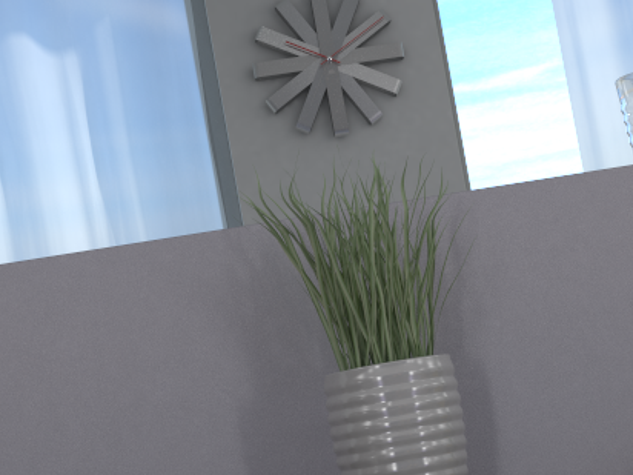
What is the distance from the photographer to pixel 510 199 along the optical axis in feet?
5.48

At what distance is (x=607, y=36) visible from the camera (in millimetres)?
4758

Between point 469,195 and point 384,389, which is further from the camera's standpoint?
point 469,195

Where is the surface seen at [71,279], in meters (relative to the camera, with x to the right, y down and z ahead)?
(-0.29, 0.05, 1.64)

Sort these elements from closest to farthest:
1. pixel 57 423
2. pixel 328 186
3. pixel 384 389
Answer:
1. pixel 384 389
2. pixel 57 423
3. pixel 328 186

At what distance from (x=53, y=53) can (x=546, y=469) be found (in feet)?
11.1

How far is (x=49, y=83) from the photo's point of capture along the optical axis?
4676 mm

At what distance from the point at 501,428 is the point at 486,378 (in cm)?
6

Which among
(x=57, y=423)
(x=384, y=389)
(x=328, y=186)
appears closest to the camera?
(x=384, y=389)

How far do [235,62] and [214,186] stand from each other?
1.37ft

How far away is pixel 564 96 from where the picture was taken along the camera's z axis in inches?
195

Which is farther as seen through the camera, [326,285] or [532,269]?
[532,269]

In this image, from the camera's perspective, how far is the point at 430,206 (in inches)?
65.6

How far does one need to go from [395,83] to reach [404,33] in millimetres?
199

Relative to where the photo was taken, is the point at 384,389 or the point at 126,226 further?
the point at 126,226

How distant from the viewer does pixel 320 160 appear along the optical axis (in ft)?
15.1

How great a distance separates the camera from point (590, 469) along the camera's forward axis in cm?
162

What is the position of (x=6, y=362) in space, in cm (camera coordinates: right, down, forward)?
(-36, 15, 162)

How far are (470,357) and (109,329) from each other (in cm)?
43

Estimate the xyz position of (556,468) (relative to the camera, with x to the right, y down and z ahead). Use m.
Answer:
(0.29, 0.28, 1.62)

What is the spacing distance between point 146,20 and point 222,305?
3.20 m

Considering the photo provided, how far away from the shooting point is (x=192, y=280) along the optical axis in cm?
164

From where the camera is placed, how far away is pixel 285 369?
163 cm
